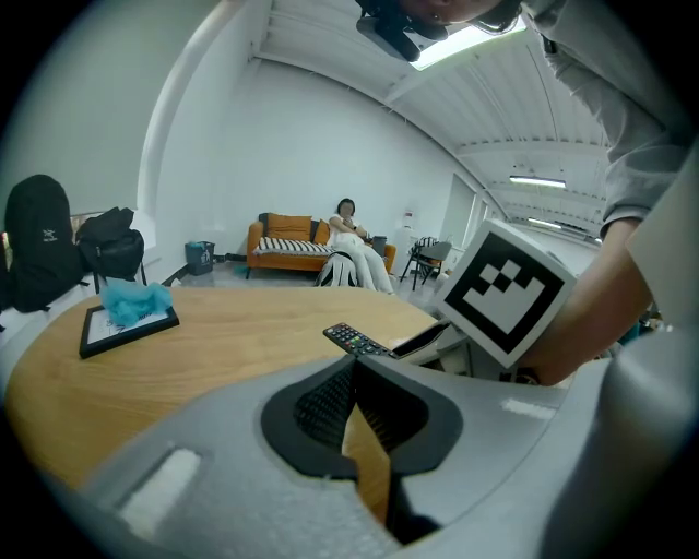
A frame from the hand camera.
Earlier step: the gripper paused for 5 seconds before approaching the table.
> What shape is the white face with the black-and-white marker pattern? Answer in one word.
Square
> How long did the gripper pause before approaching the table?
It paused for 5 seconds.
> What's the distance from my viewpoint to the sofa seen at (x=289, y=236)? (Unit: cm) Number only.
188
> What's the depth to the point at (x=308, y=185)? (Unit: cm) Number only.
197
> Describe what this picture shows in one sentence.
A fisheye view from a gripper shows a table with a remote control and a framed item with blue material on it, while a person sits on a sofa in the background.
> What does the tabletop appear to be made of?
The tabletop appears to be made of wood.
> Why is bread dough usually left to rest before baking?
So the yeast can make it rise.
